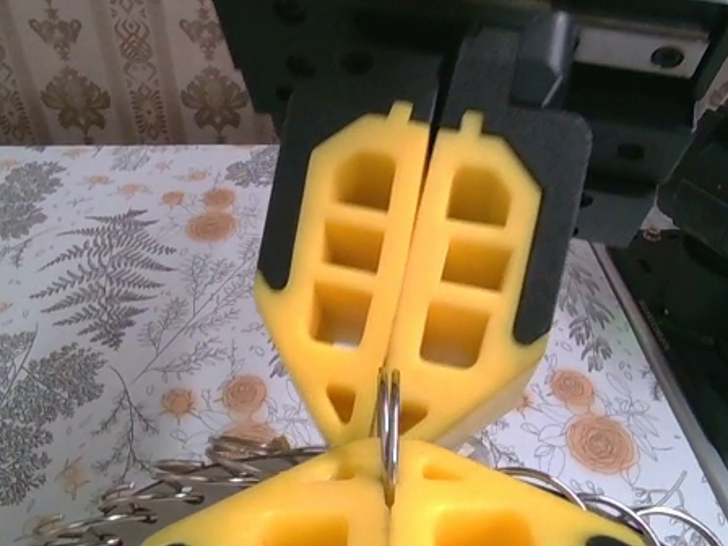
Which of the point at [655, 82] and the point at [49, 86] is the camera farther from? point at [49, 86]
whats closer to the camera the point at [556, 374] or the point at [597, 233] point at [597, 233]
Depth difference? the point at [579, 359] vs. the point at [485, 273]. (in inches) 11.9
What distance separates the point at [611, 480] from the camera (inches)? 13.7
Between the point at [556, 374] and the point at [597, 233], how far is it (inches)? 10.5
